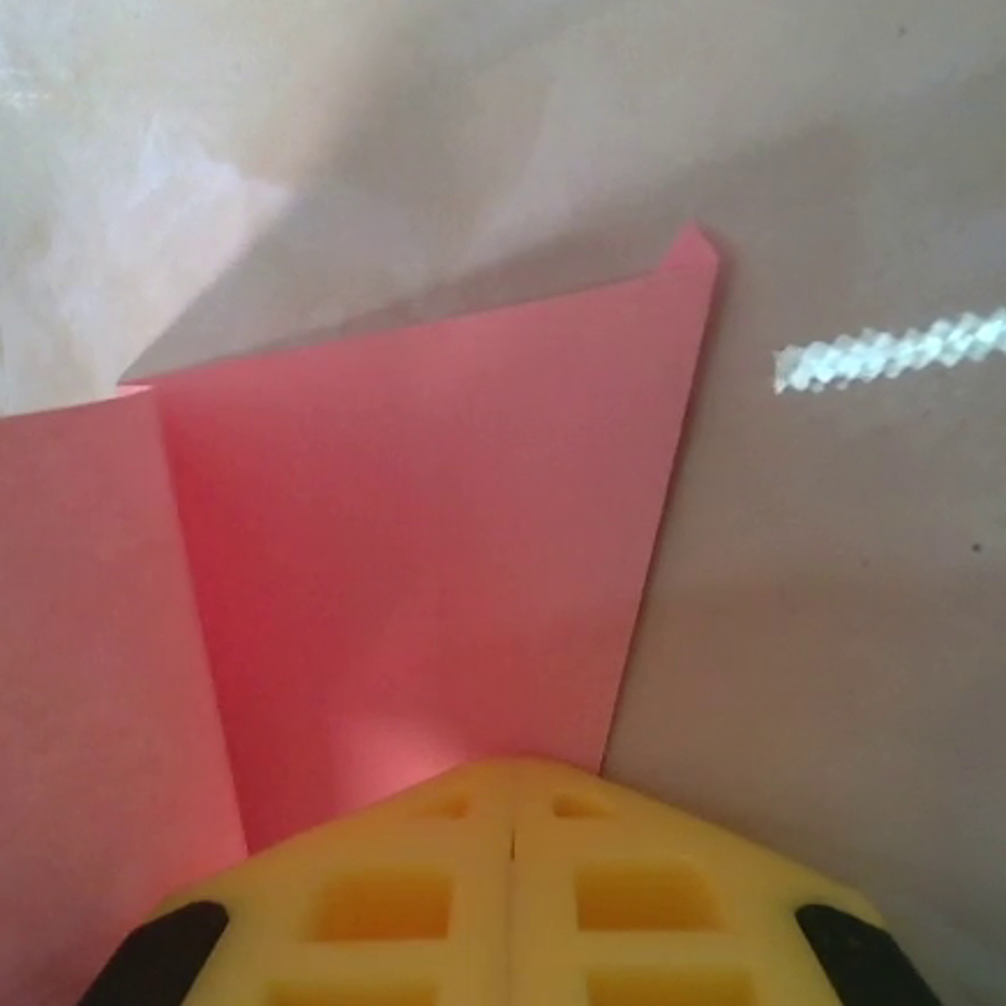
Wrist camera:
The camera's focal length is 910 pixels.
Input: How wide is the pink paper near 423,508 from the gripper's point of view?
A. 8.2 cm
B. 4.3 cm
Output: B.
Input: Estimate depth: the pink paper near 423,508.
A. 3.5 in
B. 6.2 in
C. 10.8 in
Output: A.
